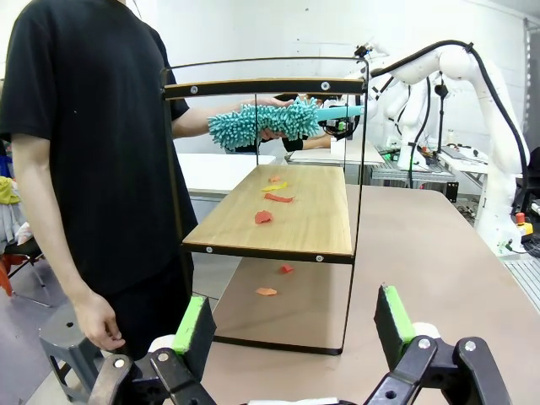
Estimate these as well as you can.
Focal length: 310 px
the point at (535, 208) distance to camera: 988 millimeters
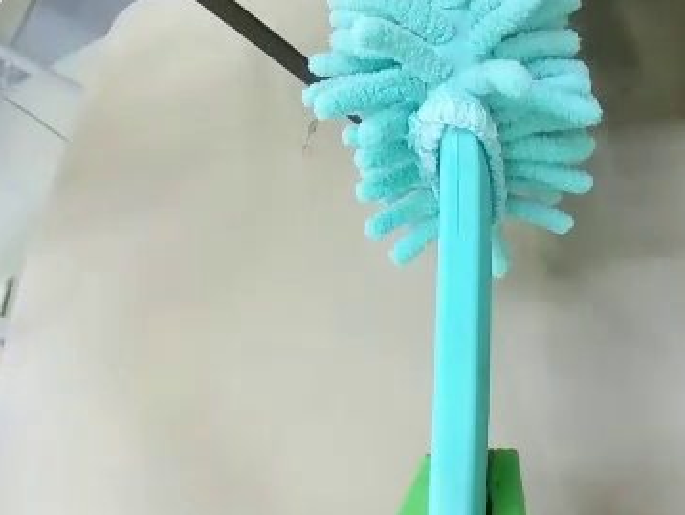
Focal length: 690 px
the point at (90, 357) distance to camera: 442 millimeters
